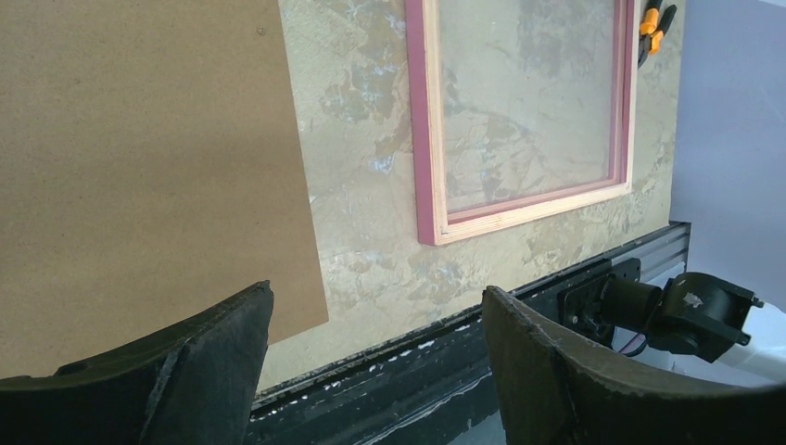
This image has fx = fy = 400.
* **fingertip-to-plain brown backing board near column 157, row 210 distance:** 6 inches
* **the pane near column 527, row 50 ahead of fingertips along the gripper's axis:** 12 inches
